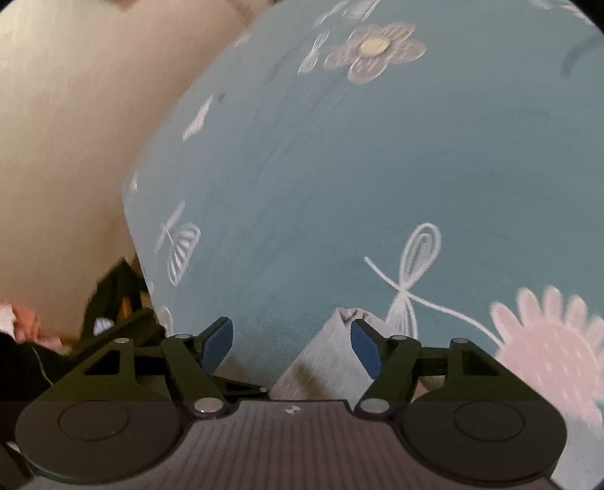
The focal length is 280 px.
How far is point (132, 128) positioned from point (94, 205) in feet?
1.517

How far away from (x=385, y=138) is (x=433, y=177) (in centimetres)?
7.4

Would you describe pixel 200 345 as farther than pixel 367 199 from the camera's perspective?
No

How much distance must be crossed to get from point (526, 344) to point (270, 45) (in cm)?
73.4

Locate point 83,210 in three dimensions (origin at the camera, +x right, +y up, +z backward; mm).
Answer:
(-1135, 267, -1221)

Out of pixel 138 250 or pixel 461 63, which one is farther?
pixel 138 250

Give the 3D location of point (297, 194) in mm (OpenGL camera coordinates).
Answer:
(7, 73, -309)

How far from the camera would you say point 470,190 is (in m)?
0.196

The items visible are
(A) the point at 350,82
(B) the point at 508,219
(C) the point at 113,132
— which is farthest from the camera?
(C) the point at 113,132

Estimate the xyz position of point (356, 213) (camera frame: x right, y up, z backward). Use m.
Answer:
(0.061, 0.043, -0.257)

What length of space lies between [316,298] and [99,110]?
1.467m

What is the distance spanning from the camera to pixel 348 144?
11.42 inches

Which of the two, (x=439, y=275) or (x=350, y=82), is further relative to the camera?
(x=350, y=82)

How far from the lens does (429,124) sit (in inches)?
9.33

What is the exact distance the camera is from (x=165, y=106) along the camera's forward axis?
1.210 m

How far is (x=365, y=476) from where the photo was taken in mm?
35

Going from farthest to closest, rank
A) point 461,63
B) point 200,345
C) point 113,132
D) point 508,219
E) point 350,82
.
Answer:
point 113,132 → point 350,82 → point 461,63 → point 508,219 → point 200,345

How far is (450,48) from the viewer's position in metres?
0.243

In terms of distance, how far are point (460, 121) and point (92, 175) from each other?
1.572 m

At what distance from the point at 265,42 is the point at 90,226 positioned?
4.391 feet

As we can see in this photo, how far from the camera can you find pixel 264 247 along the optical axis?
0.311m

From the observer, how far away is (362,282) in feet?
0.756

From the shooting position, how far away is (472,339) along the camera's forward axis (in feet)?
0.537
